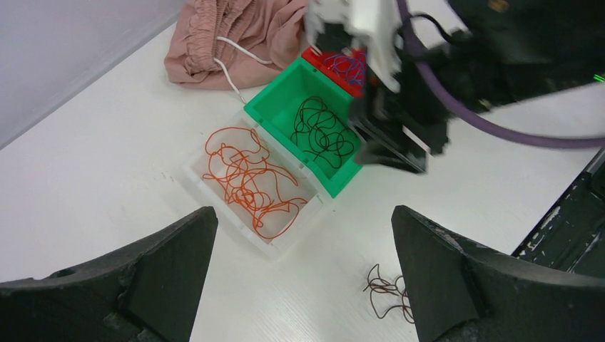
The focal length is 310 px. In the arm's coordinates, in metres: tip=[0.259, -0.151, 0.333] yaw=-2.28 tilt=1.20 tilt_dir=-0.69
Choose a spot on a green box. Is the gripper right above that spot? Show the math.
Green box: at (301, 83)
Spot straight below the gripper: (322, 253)
Error right in the picture ≈ -0.026 m
Error up in the picture ≈ 0.266 m
Picture right, in the arm's axes = (cos(yaw), sin(yaw)) = (cos(-2.28), sin(-2.28)) = (-0.651, -0.759)
Picture up, in the arm's axes = (-sin(yaw), cos(yaw)) = (0.759, -0.651)
Move = error right * picture right + error up * picture up = -0.026 * (-0.651, -0.759) + 0.266 * (0.759, -0.651) = (0.219, -0.153) m
Target = tip + move = (0.259, -0.151) + (0.219, -0.153) = (0.478, -0.304) m
Distance to move = sqrt(0.219^2 + (-0.153)^2) = 0.267 m
Lined up (within 0.02 m)? 0.267 >= 0.02, so no
